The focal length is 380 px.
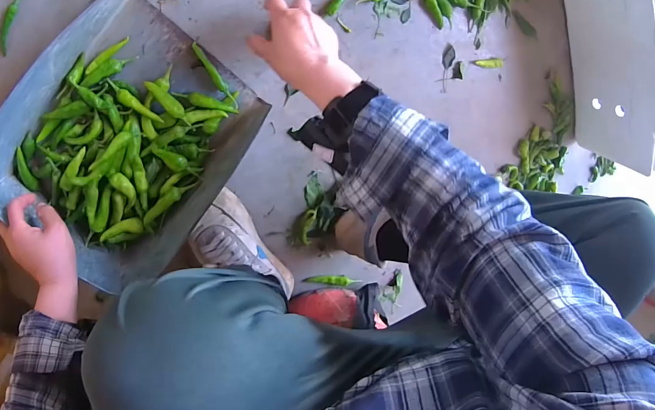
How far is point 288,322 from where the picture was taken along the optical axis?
0.824 ft

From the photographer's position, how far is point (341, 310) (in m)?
0.62

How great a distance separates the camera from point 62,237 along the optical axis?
1.089 ft

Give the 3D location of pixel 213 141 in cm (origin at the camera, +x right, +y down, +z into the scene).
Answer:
(-15.9, -8.8, 50.4)

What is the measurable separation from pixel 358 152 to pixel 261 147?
0.24 m

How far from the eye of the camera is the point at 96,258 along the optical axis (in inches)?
16.94

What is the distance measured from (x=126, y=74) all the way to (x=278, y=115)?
21.7 centimetres

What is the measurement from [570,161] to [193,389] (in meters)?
1.01

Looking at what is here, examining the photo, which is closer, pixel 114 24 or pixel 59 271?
pixel 59 271

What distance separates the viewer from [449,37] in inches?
22.35

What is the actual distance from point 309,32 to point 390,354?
0.33m

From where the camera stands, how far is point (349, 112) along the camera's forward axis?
0.34 meters

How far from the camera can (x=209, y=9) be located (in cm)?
42.1

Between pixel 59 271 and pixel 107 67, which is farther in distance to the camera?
pixel 107 67

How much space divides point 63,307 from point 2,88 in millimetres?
321

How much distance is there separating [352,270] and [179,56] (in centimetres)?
45.8

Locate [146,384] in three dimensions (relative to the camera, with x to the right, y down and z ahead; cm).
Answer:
(-7.9, 8.6, 14.5)

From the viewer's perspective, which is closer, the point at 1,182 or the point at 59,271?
the point at 59,271

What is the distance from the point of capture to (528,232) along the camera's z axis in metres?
0.25

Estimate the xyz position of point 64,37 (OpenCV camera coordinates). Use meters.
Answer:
(-0.290, -0.186, 0.313)

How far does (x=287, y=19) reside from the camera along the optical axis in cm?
36.4
